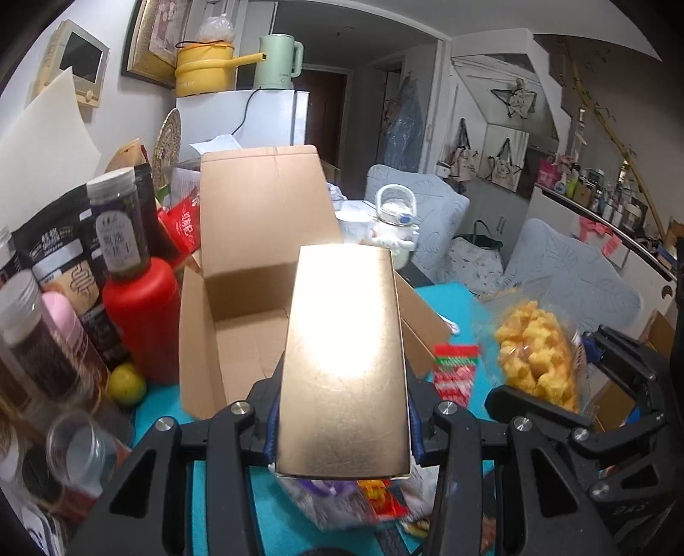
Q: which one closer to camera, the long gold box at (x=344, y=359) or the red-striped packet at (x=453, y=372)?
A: The long gold box
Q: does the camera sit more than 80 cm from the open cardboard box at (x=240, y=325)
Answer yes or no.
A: No
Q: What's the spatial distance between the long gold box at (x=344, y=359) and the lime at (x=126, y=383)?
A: Around 31.7 cm
